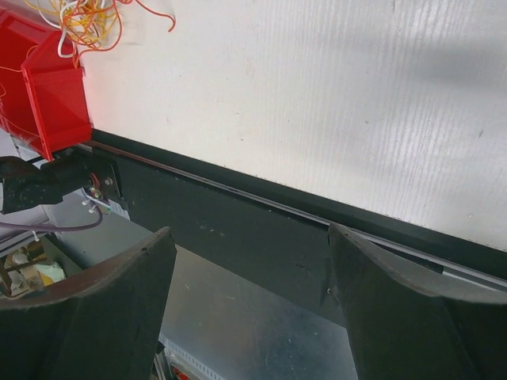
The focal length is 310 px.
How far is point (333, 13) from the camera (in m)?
0.236
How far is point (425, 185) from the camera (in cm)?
25.3
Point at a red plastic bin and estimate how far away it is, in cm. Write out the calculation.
Pixel: (43, 103)
Opposite edges: (45, 25), (45, 157)
Size in pixels = 157 − 25 = 132 px
True size ≈ 18.2 cm
Distance from the camera = focal length × true size ÷ size in pixels = 310 × 18.2 ÷ 132 = 42.7 cm
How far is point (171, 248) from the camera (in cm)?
14.3
